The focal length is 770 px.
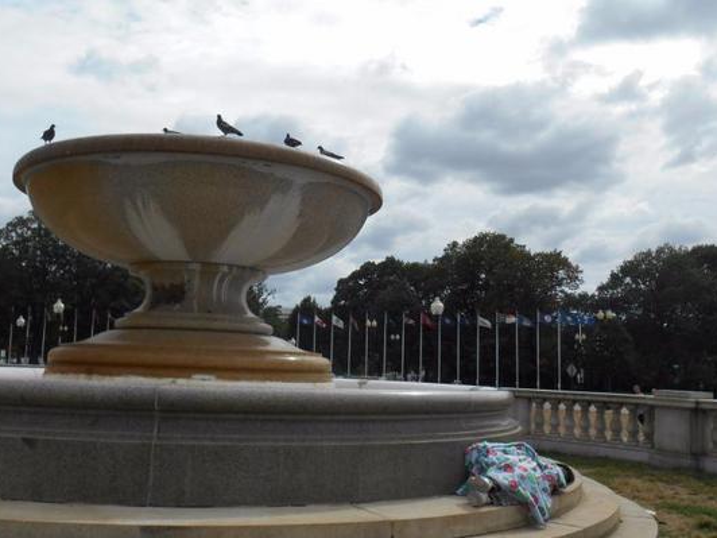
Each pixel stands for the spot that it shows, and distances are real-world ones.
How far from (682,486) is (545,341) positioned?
166 feet

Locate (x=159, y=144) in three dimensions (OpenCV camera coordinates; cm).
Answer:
(-177, -110, 674)

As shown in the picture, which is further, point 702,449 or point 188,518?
point 702,449

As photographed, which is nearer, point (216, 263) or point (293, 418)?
point (293, 418)

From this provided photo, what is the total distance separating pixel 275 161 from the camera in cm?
702

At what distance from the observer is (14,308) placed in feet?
200

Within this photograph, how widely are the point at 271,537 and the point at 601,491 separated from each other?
12.9 feet

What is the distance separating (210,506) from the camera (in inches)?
193

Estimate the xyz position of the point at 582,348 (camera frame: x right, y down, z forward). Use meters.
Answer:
(17.26, 6.13, 60.35)

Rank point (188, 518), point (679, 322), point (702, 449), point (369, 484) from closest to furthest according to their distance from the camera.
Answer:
point (188, 518) < point (369, 484) < point (702, 449) < point (679, 322)

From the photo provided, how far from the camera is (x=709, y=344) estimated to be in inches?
2446

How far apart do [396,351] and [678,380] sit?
23.8 m

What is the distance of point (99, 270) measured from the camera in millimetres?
60130

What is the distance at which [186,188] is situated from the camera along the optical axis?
6.99 meters

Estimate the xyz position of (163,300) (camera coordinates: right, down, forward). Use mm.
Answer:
(-1983, 315, 7706)

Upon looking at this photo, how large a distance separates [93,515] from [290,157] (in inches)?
147

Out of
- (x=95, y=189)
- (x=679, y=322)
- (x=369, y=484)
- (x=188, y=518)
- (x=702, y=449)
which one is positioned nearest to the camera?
(x=188, y=518)

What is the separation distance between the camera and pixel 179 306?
301 inches

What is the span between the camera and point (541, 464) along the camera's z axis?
6.07 m

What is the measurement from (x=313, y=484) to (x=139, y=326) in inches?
119

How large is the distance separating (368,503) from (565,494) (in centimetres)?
172

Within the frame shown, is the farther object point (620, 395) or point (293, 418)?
point (620, 395)

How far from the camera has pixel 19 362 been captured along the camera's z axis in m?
64.2
